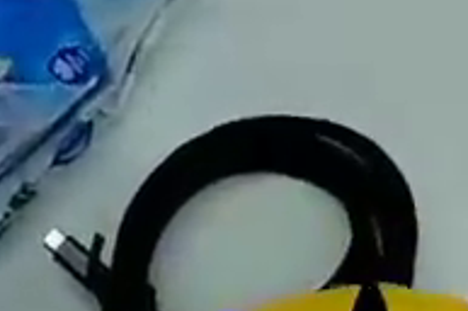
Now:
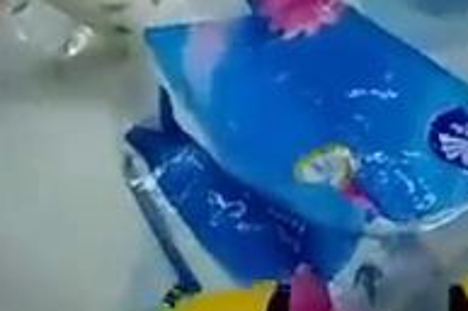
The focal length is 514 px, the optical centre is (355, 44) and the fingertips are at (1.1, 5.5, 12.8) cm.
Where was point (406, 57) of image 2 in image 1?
[69, 11]
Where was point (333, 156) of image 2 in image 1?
[4, 61]
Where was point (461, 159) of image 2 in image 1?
[61, 75]
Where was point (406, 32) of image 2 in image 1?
out of view
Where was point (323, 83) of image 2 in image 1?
[21, 18]
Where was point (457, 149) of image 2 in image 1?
[62, 69]
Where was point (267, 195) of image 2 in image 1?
out of view
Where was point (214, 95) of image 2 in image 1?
out of view
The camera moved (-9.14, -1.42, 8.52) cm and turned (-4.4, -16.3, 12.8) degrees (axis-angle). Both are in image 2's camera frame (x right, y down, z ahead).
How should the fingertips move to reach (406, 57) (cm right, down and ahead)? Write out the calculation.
In image 1: (69, 11)
Lens distortion: too large to triangulate
Depth by eye ~ 16.8 cm
Right of the camera = (x - centre x) * depth / focal length = (406 - 355) * 16.8 / 514 = 1.7 cm
Down from the camera = (y - centre y) * depth / focal length = (57 - 44) * 16.8 / 514 = 0.4 cm
Offset = (right, down, depth) - fingertips = (1.7, 0.4, 16.8) - (1.1, 5.5, 12.8) = (0.6, -5.1, 4.0) cm
Is that point where the fingertips would close? no
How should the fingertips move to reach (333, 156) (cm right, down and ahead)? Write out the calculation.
In image 1: (4, 61)
Lens distortion: too large to triangulate
Depth by eye ~ 15.2 cm
Right of the camera = (x - centre x) * depth / focal length = (333 - 355) * 15.2 / 514 = -0.7 cm
Down from the camera = (y - centre y) * depth / focal length = (156 - 44) * 15.2 / 514 = 3.3 cm
Offset = (right, down, depth) - fingertips = (-0.7, 3.3, 15.2) - (1.1, 5.5, 12.8) = (-1.8, -2.2, 2.4) cm
Is that point where the fingertips would close? no
